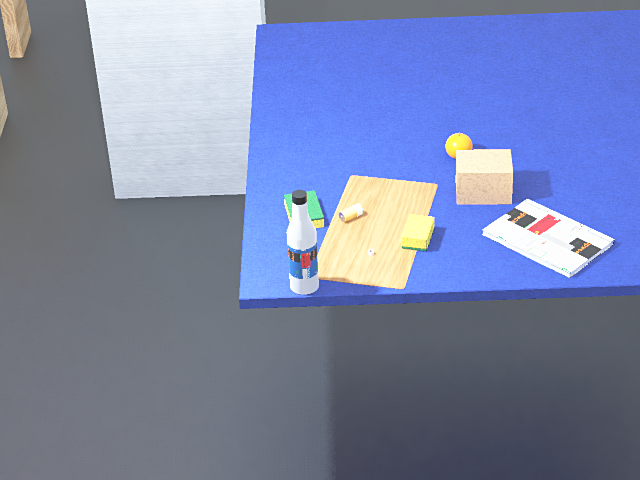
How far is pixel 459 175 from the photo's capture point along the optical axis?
10.311 feet

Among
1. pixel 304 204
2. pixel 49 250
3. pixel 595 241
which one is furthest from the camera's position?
pixel 49 250

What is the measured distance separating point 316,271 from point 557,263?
1.659 feet

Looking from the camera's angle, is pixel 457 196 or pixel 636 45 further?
pixel 636 45

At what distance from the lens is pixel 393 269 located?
300.3cm

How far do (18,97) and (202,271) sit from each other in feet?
4.26

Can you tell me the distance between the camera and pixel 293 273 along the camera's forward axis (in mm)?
2923

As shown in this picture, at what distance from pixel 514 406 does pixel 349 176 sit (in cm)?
83.7

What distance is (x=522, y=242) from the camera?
119.77 inches

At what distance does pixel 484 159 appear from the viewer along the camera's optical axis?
3178 millimetres

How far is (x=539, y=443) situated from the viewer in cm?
360.0

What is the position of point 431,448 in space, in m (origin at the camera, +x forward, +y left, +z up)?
(3.600, -0.282, -0.527)

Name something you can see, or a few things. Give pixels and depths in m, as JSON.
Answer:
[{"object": "bottle", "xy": [302, 247], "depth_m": 2.875}, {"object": "book", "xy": [548, 238], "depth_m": 3.050}]

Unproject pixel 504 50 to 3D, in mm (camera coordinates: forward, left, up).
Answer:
(3757, -486, 499)

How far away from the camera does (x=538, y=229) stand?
10.099ft

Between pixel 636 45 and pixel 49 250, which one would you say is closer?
pixel 636 45

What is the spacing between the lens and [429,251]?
305.1 centimetres

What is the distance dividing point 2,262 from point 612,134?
6.306 feet
